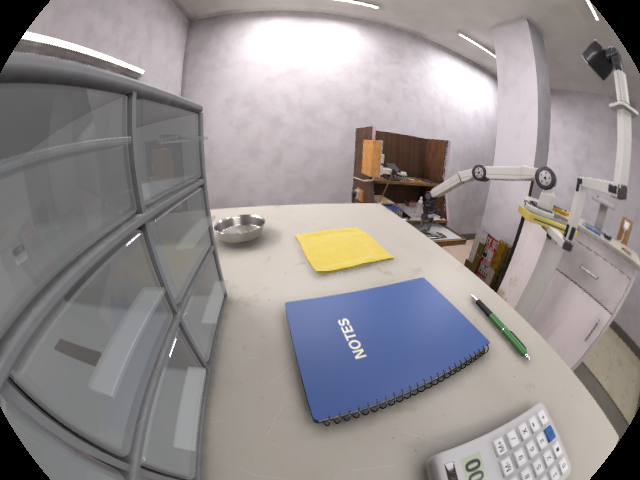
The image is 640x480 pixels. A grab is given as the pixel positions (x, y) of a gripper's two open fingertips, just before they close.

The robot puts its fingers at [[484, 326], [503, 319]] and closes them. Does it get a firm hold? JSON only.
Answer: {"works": true}

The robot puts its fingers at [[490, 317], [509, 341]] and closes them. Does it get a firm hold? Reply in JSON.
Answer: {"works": false, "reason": "too_narrow"}

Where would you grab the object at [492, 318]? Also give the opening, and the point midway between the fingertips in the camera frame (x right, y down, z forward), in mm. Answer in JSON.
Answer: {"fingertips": [[489, 333], [509, 324]], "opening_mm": 49, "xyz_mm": [240, 119, 202]}

